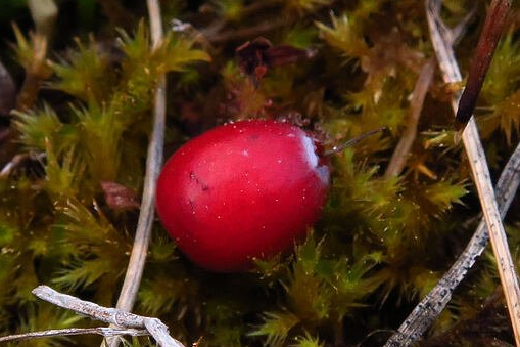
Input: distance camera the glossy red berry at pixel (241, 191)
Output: ~7.8 cm
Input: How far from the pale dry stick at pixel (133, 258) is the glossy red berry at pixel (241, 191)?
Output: ~1.2 cm
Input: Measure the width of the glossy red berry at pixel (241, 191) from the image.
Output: ~1.1 cm
